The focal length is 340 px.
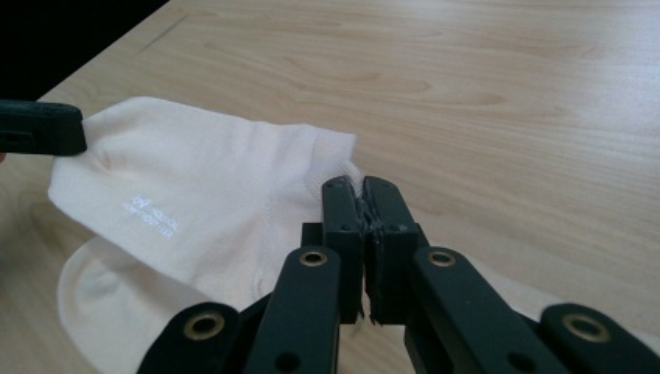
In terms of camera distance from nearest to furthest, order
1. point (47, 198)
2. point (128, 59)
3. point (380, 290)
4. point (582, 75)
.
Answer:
point (380, 290), point (582, 75), point (47, 198), point (128, 59)

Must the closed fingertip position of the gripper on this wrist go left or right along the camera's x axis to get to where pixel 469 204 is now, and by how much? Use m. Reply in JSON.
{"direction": "right", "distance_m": 0.065}

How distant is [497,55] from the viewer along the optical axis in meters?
0.241

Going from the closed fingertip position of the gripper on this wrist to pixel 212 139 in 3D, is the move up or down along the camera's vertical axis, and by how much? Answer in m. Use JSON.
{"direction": "up", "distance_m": 0.032}

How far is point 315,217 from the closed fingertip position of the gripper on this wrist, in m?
0.027

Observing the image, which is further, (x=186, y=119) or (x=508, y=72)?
(x=508, y=72)

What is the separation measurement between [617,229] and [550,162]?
4.5cm

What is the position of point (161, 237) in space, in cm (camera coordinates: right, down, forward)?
(-8.2, 2.5, 16.5)

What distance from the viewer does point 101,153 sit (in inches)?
7.47

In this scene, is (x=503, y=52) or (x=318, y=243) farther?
(x=503, y=52)

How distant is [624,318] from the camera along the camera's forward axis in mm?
134

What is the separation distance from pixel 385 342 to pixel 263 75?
24.1 centimetres

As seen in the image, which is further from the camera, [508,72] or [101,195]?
[508,72]

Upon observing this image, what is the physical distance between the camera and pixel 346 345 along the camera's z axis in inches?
6.12

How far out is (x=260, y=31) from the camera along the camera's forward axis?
1.154 ft

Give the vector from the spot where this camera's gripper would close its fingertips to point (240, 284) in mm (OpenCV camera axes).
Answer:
(-47, 35, 31)

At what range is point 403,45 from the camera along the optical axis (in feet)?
0.903

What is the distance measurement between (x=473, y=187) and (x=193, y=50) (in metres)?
0.327

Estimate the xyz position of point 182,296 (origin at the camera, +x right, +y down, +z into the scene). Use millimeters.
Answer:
(-83, 62, 191)

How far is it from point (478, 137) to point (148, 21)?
457mm

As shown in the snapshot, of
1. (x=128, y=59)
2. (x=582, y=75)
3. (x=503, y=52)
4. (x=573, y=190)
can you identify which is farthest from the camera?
(x=128, y=59)

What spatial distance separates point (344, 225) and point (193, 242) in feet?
0.338

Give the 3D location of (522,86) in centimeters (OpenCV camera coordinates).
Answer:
(12.5, -6.5, 21.8)

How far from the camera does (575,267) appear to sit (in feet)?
0.489

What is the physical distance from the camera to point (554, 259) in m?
0.153

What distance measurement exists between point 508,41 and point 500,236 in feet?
0.527

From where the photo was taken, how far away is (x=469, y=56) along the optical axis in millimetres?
247
